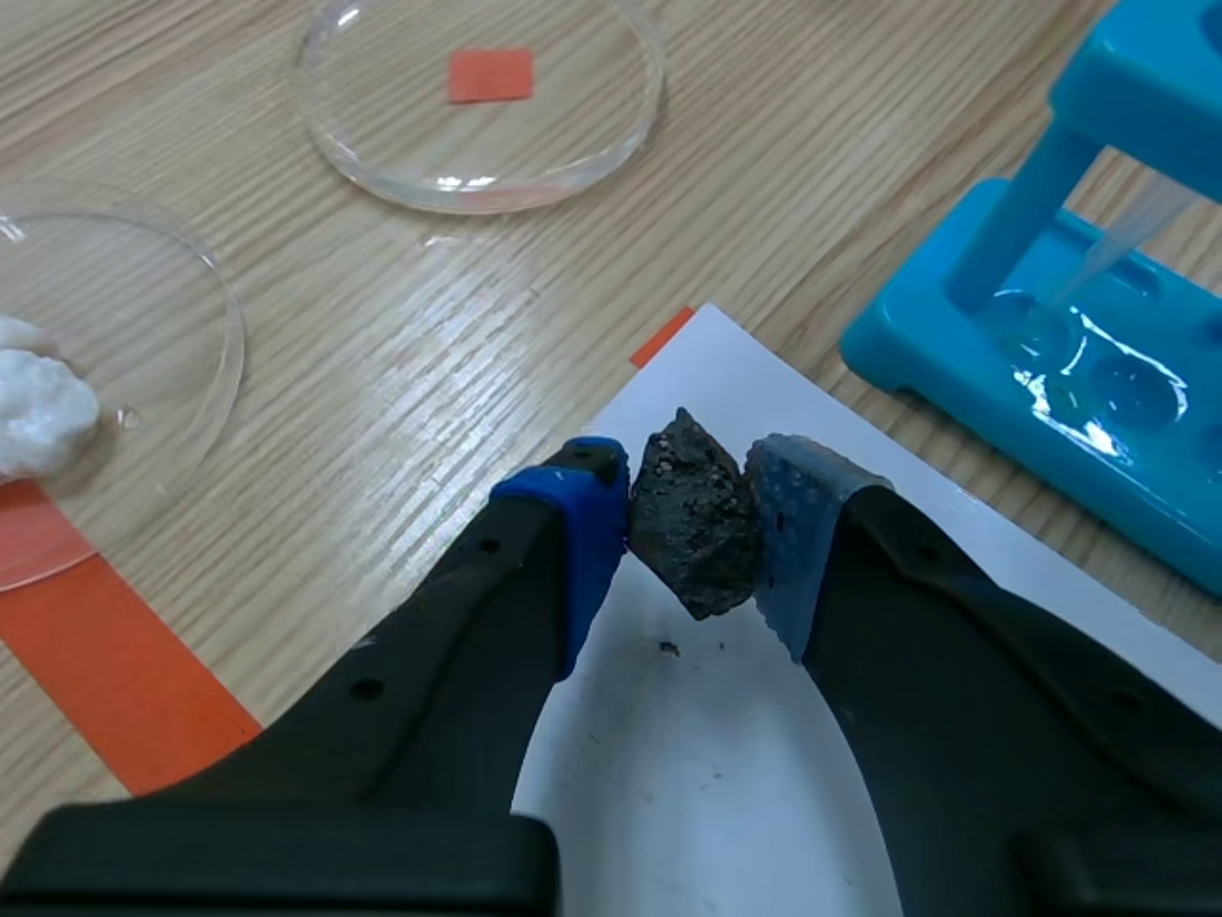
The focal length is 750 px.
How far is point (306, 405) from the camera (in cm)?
15.1
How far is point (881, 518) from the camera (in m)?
0.102
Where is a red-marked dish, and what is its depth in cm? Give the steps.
Pixel: (392, 106)
Opposite edges: (300, 107), (657, 107)
Apparent span = 657 − 300 = 357 px
Physical span ≈ 9.0 cm
Depth = focal length × physical span / apparent span = 750 × 9.0 / 357 = 18.9 cm
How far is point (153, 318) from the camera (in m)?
0.159
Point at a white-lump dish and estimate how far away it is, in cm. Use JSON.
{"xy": [155, 308], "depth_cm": 16.0}
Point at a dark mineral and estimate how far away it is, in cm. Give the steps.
Pixel: (697, 512)
Opposite edges: (642, 462), (753, 581)
Apparent span = √((753 − 642)² + (581 − 462)²) = 163 px
Physical span ≈ 2.9 cm
Depth = focal length × physical span / apparent span = 750 × 2.9 / 163 = 13.3 cm
